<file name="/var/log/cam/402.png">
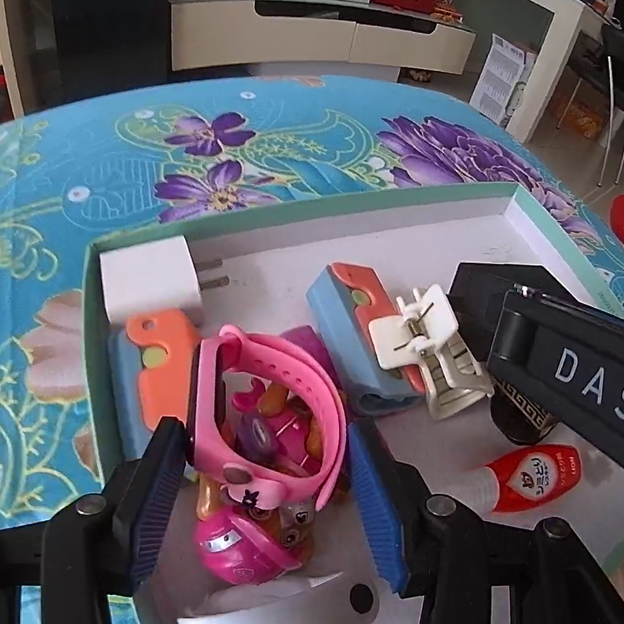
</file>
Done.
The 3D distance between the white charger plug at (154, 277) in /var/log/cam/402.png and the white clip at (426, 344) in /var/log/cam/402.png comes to 5 inches.
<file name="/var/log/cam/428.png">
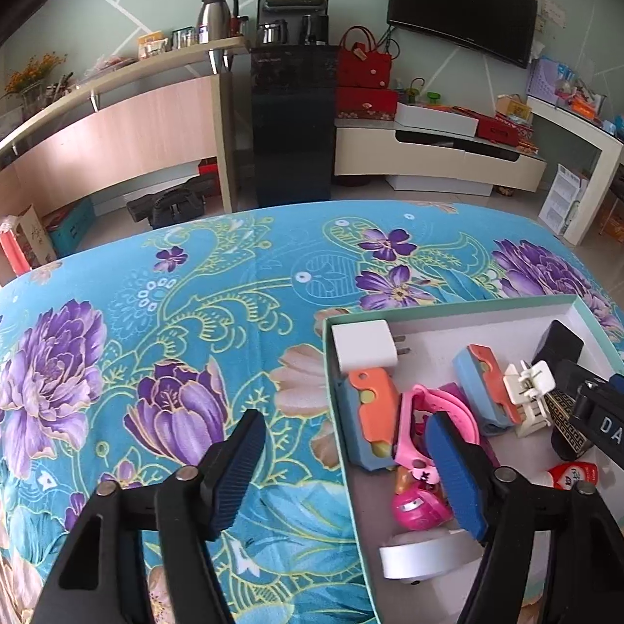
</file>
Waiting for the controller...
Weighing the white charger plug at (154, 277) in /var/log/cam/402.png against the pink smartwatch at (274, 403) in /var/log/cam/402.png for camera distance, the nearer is the pink smartwatch.
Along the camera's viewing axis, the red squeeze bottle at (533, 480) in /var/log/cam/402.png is 5 inches out.
